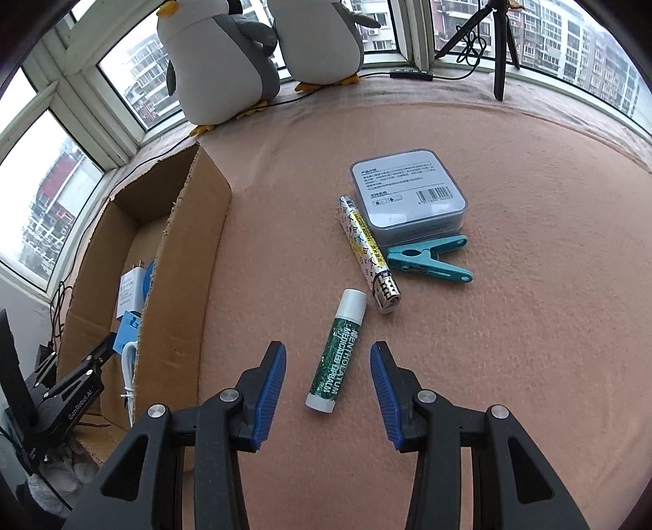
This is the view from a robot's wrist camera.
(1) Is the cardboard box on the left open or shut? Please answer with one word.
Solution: Open
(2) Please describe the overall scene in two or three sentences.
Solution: Several small items, including a plastic case, a teal clip, a patterned tube and a green and white tube, lie on a pinkish-brown surface beside windows. An open cardboard box stands to the left, and two penguin figures and the legs of a black tripod are visible at the back. Black gripper jaws with blue pads reach in from the bottom, and buildings can be seen outside.
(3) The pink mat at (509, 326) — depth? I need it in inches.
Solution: 4.8 in.
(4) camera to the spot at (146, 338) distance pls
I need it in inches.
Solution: 4.3 in.
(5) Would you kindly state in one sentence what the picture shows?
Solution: The picture shows a robotic gripper facing a few small objects on a pinkish-brown surface by the windows, with a cardboard box to the left and two penguin figures in the background.
